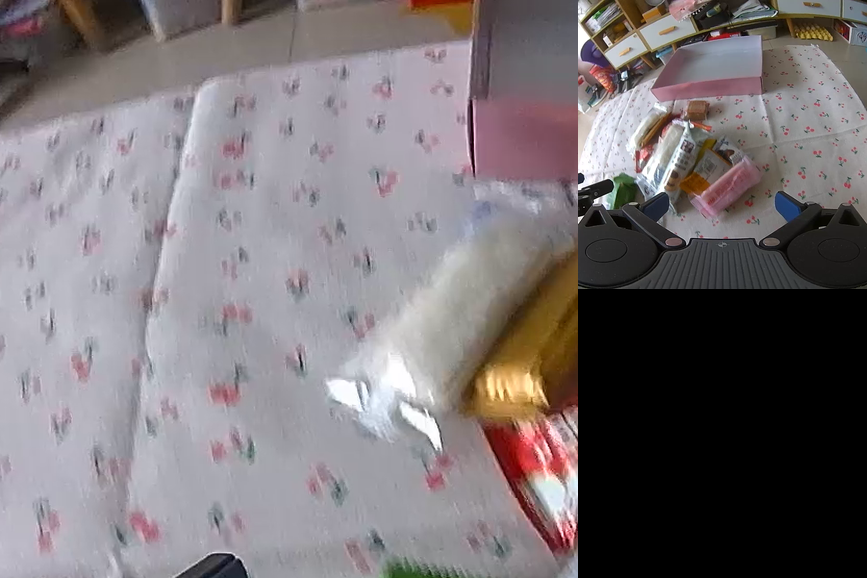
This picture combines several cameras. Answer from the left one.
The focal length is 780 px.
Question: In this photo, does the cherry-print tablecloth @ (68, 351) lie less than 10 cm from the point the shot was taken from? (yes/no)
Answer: no

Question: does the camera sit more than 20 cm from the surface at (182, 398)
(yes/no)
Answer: yes

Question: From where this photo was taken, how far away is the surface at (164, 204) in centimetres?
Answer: 39.7 cm

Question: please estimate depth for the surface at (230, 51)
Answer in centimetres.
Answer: 116.8 cm

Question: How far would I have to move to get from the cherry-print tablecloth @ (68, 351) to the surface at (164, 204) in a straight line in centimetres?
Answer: 9.5 cm

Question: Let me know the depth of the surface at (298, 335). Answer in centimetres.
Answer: 31.6 cm

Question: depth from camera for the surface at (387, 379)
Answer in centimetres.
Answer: 28.1 cm

